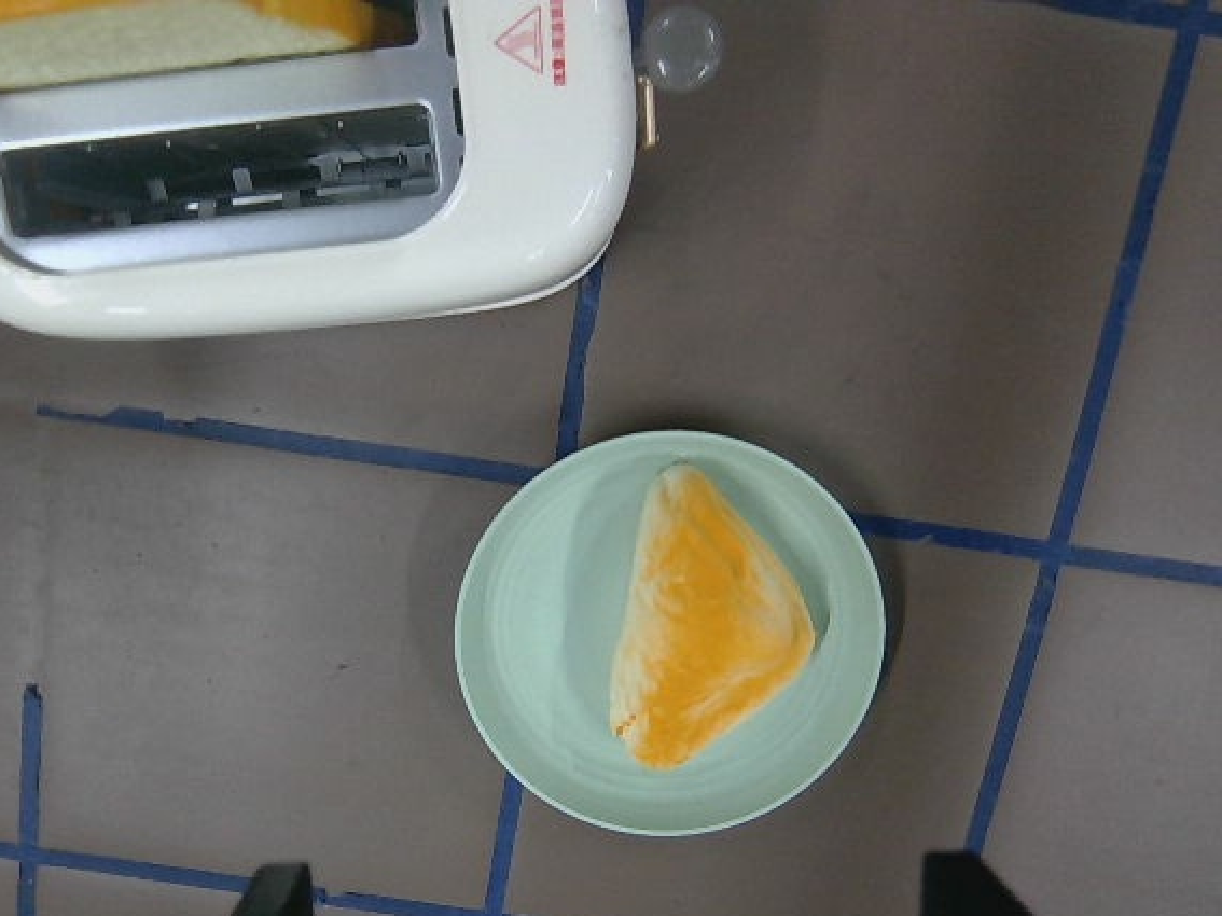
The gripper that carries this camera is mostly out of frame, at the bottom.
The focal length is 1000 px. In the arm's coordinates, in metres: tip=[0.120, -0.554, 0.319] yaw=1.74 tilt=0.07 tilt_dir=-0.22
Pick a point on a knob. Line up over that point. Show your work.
Knob: at (679, 48)
Where the gripper would land: (583, 533)
Offset right in the image ≈ 0.028 m
Offset up in the image ≈ 0.175 m
Image right, in the arm's axes = (cos(yaw), sin(yaw)) = (cos(1.74), sin(1.74)) = (-0.168, 0.986)
Image up, in the arm's axes = (-sin(yaw), cos(yaw)) = (-0.986, -0.168)
Move = offset right × image right + offset up × image up = 0.028 × (-0.168, 0.986) + 0.175 × (-0.986, -0.168) = (-0.177, -0.002) m
New position = tip + move = (0.120, -0.554) + (-0.177, -0.002) = (-0.057, -0.556) m
Length of the move = √((-0.177)² + (-0.002)²) = 0.177 m
Lined up to begin with (within 0.02 m)? 0.177 ≥ 0.02, so no
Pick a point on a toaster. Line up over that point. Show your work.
Toaster: at (274, 216)
Where the gripper would land: (583, 533)
Offset right in the image ≈ -0.094 m
Offset up in the image ≈ 0.126 m
Image right, in the arm's axes = (cos(yaw), sin(yaw)) = (cos(1.74), sin(1.74)) = (-0.168, 0.986)
Image up, in the arm's axes = (-sin(yaw), cos(yaw)) = (-0.986, -0.168)
Move = offset right × image right + offset up × image up = -0.094 × (-0.168, 0.986) + 0.126 × (-0.986, -0.168) = (-0.108, -0.114) m
New position = tip + move = (0.120, -0.554) + (-0.108, -0.114) = (0.012, -0.668) m
Length of the move = √((-0.108)² + (-0.114)²) = 0.157 m
Lined up to begin with (within 0.02 m)? 0.157 ≥ 0.02, so no
